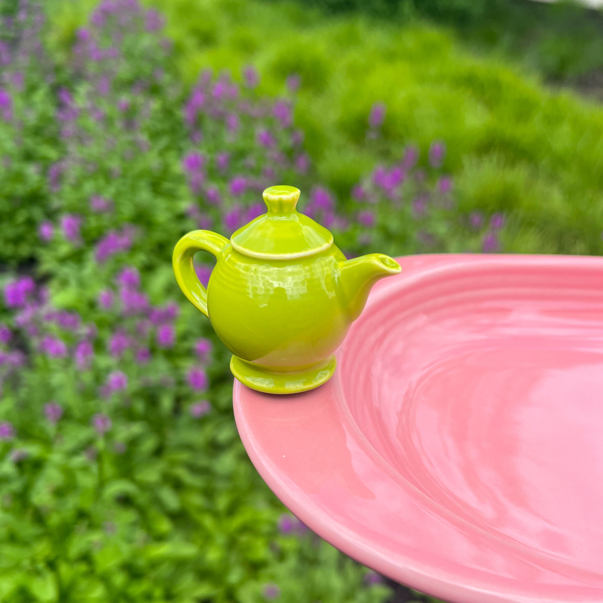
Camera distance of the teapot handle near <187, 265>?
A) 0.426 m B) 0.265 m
B

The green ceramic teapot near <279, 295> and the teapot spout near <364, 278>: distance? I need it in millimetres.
24 mm

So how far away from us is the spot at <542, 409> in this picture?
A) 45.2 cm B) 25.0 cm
B

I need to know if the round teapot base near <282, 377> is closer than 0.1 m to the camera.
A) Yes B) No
B

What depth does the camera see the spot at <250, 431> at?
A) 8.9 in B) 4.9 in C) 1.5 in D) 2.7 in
A

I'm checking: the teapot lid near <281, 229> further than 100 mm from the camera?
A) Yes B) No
A

